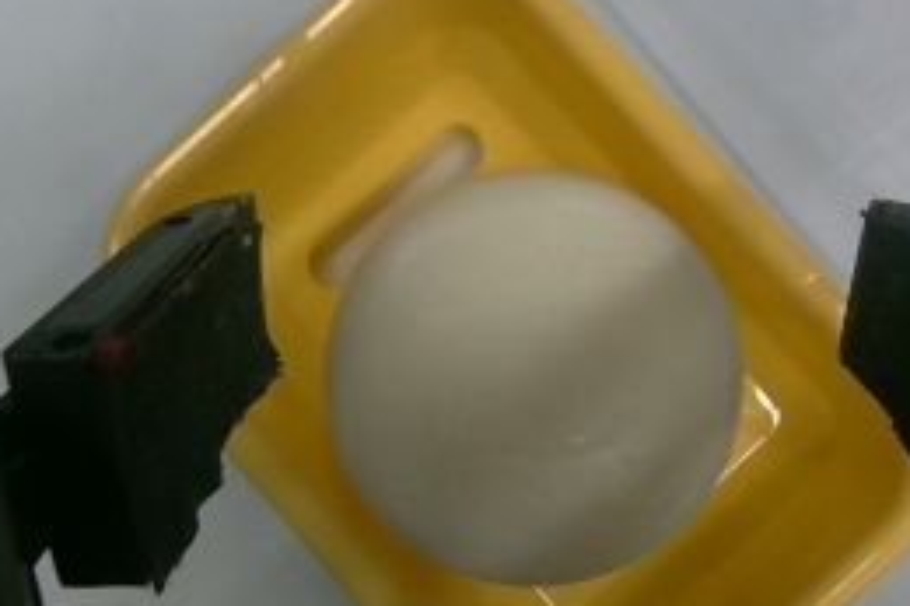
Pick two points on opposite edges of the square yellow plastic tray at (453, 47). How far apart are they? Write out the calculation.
Actual span: about 9.7 cm
Edges: (315, 549), (730, 173)
Span in pixels = sqrt((730 - 315)^2 + (549 - 173)^2) = 560 px
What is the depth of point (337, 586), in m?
0.159
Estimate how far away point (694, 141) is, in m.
0.124
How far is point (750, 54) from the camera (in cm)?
16.0
